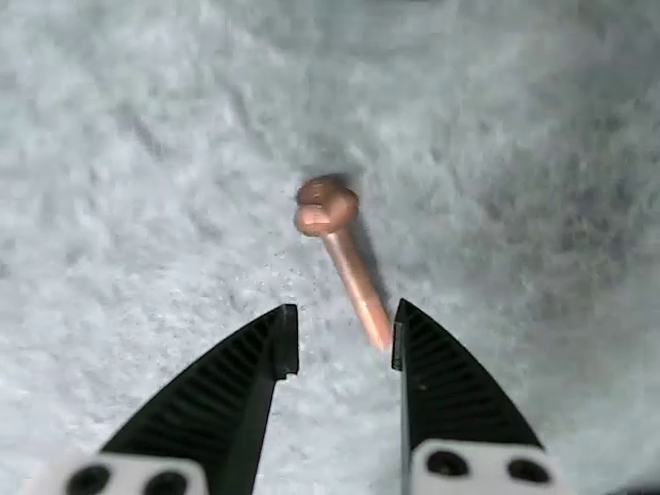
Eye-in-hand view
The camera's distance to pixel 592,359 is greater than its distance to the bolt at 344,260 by 0.043 metres.
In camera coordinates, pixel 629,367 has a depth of 0.201 metres.
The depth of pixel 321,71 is 0.125 metres.
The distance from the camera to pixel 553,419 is 0.219 metres.
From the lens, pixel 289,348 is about 0.118 metres away.
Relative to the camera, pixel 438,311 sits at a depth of 0.177 metres.
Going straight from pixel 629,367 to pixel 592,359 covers 0.020 metres.
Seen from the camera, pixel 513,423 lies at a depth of 0.083 metres.
